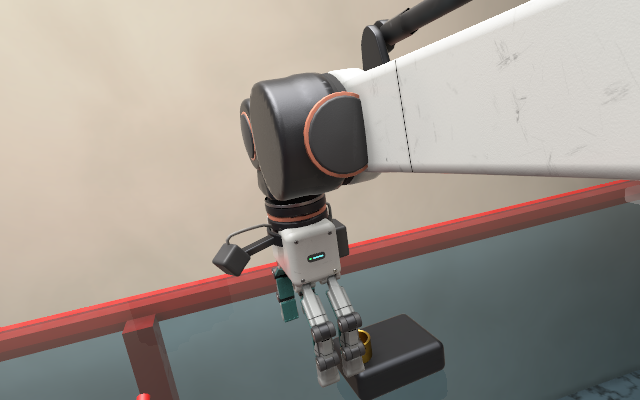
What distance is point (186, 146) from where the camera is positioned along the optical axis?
113.7cm

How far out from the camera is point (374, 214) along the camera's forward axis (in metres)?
1.322

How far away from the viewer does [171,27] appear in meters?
1.068

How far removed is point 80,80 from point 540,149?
3.756ft

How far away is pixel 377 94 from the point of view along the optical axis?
0.852 ft

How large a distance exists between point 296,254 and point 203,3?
90.8 centimetres

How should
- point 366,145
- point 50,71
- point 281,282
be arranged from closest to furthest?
1. point 366,145
2. point 281,282
3. point 50,71

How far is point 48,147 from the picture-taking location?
1054 mm

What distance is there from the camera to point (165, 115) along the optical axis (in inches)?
43.60

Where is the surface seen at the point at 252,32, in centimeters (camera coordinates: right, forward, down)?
(-17.9, 111.9, -44.4)

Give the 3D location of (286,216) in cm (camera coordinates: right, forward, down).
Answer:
(-3.3, 41.4, 1.6)

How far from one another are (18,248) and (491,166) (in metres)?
1.246

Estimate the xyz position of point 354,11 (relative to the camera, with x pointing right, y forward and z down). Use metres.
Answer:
(0.096, 1.176, -0.525)

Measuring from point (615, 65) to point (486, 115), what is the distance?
56 millimetres

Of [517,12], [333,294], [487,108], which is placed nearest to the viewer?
[517,12]

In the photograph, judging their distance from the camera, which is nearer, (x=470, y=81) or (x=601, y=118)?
(x=601, y=118)

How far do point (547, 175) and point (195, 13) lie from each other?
3.625ft

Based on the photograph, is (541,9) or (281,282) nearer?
(541,9)

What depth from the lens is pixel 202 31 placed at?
1.088m

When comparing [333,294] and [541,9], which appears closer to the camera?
[541,9]

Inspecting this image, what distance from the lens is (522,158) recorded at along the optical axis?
6.55 inches

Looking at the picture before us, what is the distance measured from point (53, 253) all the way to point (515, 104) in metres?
1.235

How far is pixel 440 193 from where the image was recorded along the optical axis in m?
1.366
